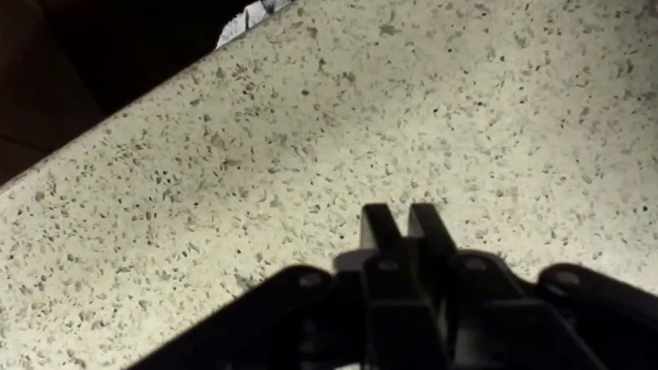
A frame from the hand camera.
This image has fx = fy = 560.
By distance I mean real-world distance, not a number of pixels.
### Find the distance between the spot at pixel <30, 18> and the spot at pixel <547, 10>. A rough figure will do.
1056mm

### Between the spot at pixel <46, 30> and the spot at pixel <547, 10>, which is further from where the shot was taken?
The spot at pixel <46, 30>

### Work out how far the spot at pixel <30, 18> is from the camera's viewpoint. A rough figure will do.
1065mm

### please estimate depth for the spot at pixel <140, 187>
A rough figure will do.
305mm

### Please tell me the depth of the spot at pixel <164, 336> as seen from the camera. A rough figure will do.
296mm

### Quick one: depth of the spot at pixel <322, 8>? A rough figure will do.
312mm

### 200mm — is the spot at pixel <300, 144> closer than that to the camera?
No

